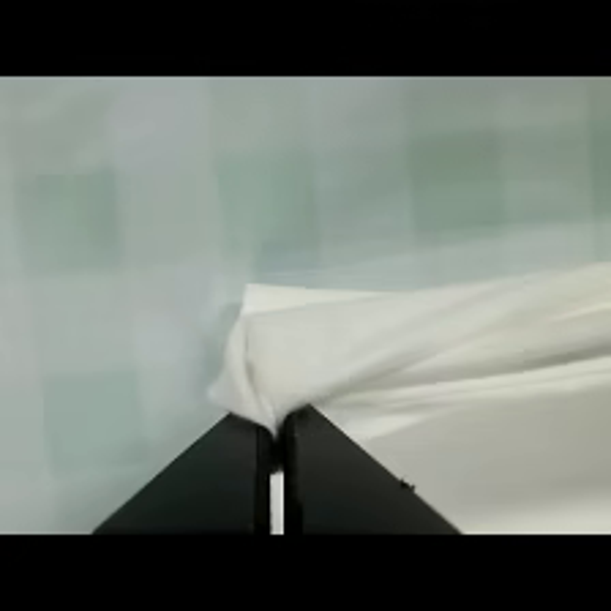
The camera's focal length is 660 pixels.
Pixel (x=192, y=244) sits 25.9 cm from the camera.
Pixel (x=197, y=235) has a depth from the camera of 25.9 cm.
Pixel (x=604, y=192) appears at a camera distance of 26.9 cm.
